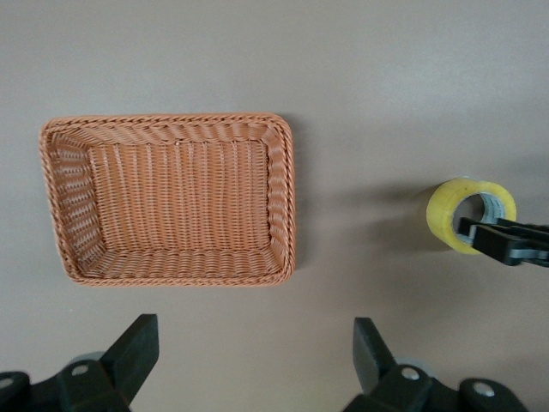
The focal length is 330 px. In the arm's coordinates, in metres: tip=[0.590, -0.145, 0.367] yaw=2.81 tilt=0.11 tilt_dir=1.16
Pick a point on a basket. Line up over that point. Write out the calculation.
Basket: at (287, 207)
Where the gripper would land: (272, 205)
Offset right in the image ≈ 0.023 m
Offset up in the image ≈ 0.005 m
Image right, in the arm's axes = (cos(yaw), sin(yaw)) = (cos(2.81), sin(2.81)) = (-0.946, 0.326)
Image up, in the arm's axes = (-sin(yaw), cos(yaw)) = (-0.326, -0.946)
Move = offset right × image right + offset up × image up = 0.023 × (-0.946, 0.326) + 0.005 × (-0.326, -0.946) = (-0.023, 0.003) m
Goal = tip + move = (0.590, -0.145) + (-0.023, 0.003) = (0.567, -0.142) m
Length of the move = √((-0.023)² + 0.003²) = 0.023 m
Already lined up (within 0.02 m)? 0.023 ≥ 0.02, so no
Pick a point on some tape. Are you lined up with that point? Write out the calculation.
Tape: at (446, 210)
Where the gripper would land: (272, 205)
Offset right in the image ≈ 0.251 m
Offset up in the image ≈ -0.007 m
Image right, in the arm's axes = (cos(yaw), sin(yaw)) = (cos(2.81), sin(2.81)) = (-0.946, 0.326)
Image up, in the arm's axes = (-sin(yaw), cos(yaw)) = (-0.326, -0.946)
Move = offset right × image right + offset up × image up = 0.251 × (-0.946, 0.326) + (-0.007) × (-0.326, -0.946) = (-0.235, 0.088) m
Goal = tip + move = (0.590, -0.145) + (-0.235, 0.088) = (0.355, -0.057) m
Length of the move = √((-0.235)² + 0.088²) = 0.251 m
Lined up (within 0.02 m)? 0.251 ≥ 0.02, so no
